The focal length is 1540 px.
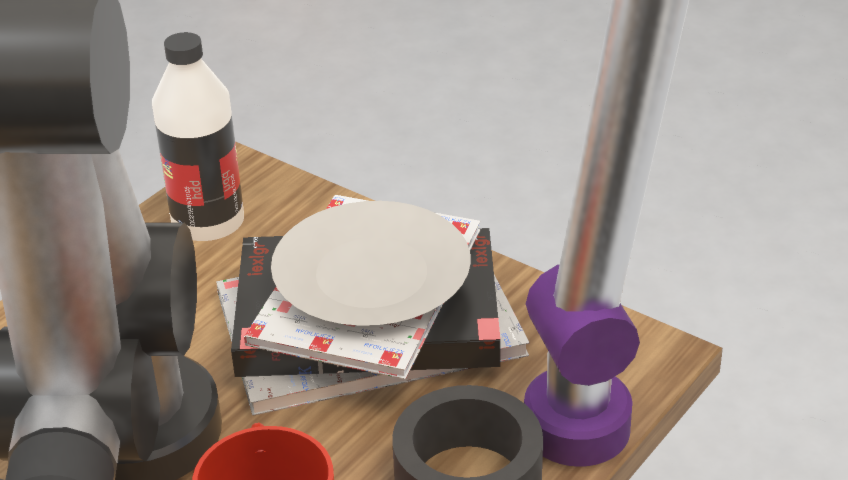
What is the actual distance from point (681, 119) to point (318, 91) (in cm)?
63.9

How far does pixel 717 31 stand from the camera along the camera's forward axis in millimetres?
2864

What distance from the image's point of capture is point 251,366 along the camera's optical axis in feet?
3.816

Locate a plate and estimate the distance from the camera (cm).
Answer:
(370, 263), 120.8 cm

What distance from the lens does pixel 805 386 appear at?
2.108 m

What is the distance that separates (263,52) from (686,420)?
3.864 ft

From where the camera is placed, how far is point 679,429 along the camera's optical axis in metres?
2.050

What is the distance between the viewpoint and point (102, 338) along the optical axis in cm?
98.2

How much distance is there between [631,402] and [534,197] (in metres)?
1.372

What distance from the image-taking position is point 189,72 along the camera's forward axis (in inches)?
49.01

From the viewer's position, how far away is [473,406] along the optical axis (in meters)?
1.099

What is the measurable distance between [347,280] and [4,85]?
0.428 meters

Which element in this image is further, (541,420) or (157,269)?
(541,420)

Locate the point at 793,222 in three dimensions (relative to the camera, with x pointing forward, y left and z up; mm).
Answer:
(2398, -575, 27)

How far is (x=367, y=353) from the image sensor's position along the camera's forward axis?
3.710ft

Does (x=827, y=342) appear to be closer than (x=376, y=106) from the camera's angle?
Yes

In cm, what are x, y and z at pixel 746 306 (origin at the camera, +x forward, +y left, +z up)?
(224.4, -47.0, -9.7)

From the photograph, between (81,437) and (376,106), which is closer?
(81,437)
